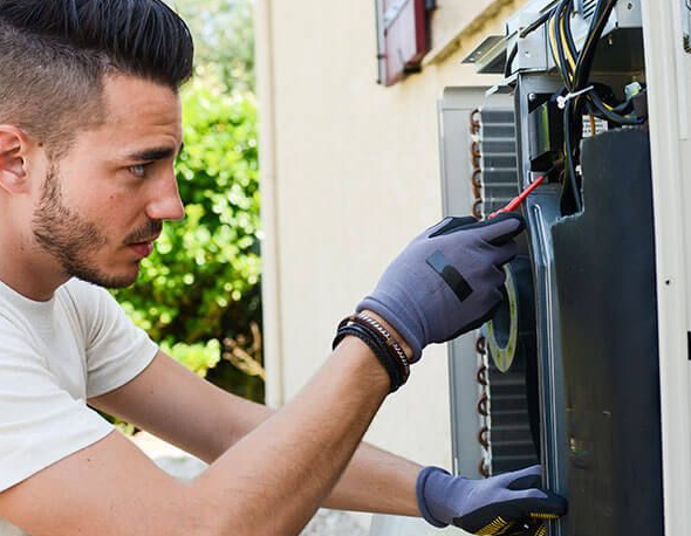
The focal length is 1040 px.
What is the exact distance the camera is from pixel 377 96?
4.49m

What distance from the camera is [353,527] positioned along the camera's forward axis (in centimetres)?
512

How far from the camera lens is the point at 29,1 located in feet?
5.00

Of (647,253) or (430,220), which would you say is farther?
(430,220)

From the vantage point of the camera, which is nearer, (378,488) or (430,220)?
(378,488)

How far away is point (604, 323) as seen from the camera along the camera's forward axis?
1.09m

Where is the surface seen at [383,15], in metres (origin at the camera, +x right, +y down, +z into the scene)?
(0.15, -0.99, 4.12)

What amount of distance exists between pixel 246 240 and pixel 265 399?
1.38 metres

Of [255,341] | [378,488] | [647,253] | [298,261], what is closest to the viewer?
[647,253]

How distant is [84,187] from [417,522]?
83 centimetres

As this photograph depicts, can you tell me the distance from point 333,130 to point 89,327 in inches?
151

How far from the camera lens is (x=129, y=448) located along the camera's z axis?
48.5 inches

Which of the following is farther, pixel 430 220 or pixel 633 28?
pixel 430 220

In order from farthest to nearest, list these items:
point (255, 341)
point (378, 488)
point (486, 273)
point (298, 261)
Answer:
point (255, 341) > point (298, 261) > point (378, 488) > point (486, 273)

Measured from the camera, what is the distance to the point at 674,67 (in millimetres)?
1035

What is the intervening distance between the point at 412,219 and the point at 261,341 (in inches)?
210

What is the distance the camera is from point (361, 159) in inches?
192

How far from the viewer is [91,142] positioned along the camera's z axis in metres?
1.43

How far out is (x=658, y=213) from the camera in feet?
3.39

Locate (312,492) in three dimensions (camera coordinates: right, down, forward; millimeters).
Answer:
(-40, 271, 1251)

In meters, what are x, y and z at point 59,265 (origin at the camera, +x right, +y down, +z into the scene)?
(-0.41, 0.00, 1.50)

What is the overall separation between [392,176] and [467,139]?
8.34ft

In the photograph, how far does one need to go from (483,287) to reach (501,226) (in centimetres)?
9
